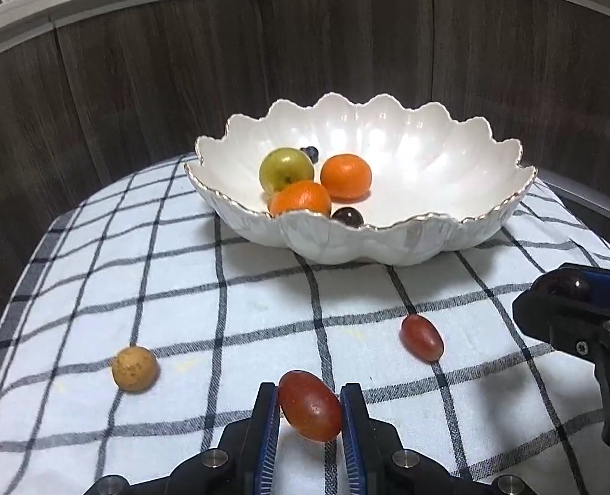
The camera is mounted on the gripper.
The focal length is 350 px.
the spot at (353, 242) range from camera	18.8 centimeters
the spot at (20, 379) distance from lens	17.5 centimeters
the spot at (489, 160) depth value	28.8 centimeters
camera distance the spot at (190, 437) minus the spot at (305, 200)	-9.7 centimeters
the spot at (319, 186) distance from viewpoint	25.6 centimeters
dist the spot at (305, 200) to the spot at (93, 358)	18.2 centimeters
